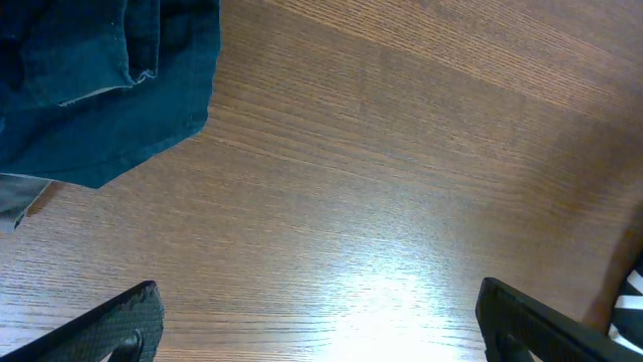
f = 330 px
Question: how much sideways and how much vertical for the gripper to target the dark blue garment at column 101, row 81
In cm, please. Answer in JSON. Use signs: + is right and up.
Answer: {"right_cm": -8.3, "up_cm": 5.2}

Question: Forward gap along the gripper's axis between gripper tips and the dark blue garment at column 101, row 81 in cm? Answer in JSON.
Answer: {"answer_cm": 5.6}

